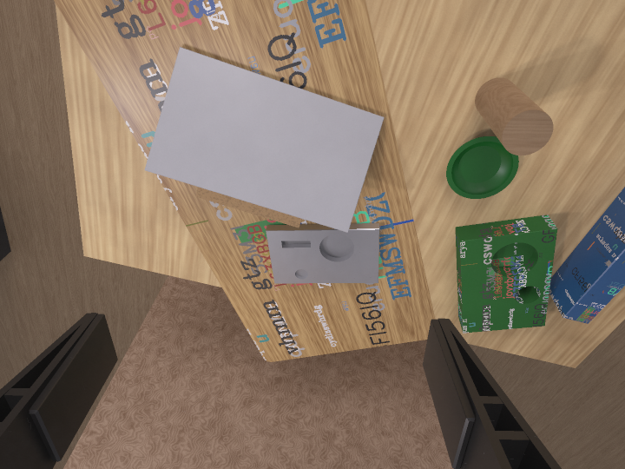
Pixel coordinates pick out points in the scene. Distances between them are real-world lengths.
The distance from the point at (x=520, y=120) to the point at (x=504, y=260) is 18 centimetres.
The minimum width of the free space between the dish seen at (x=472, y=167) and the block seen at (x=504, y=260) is 3 centimetres.
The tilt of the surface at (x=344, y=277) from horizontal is 0 deg.
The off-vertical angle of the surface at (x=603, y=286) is 90 deg.
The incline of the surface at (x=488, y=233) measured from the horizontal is 89 deg.
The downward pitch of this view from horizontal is 54 deg.
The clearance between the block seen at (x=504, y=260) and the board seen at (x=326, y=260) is 7 centimetres.
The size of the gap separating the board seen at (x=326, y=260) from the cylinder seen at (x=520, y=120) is 13 centimetres.
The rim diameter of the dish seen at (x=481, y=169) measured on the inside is 5 centimetres.
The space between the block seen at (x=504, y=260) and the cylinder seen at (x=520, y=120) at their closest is 10 centimetres.
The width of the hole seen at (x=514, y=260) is 4 centimetres.
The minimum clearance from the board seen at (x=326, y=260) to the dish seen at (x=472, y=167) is 7 centimetres.
